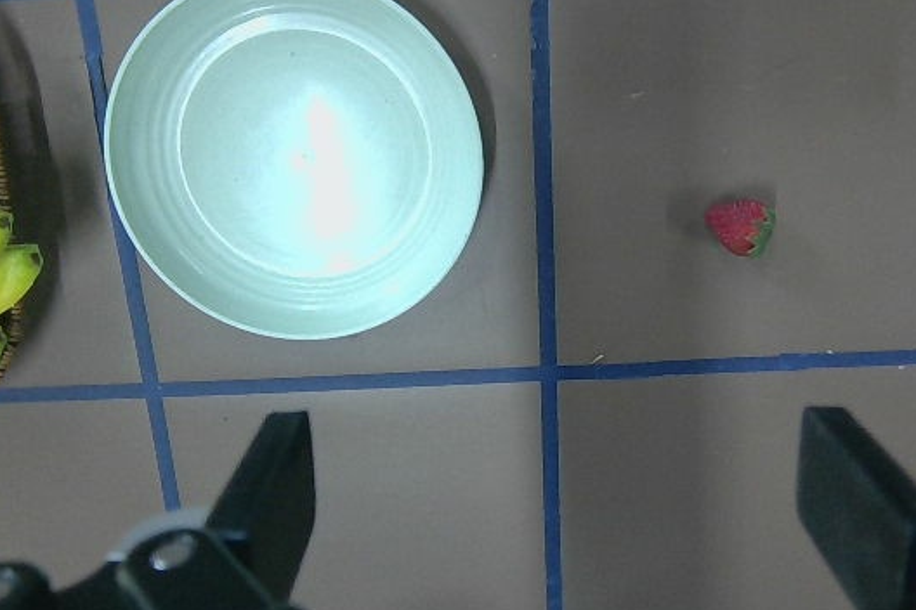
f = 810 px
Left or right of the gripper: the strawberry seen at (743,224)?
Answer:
Right, as far as I can tell.
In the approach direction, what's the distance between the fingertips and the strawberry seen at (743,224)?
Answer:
That'd be 0.279 m.
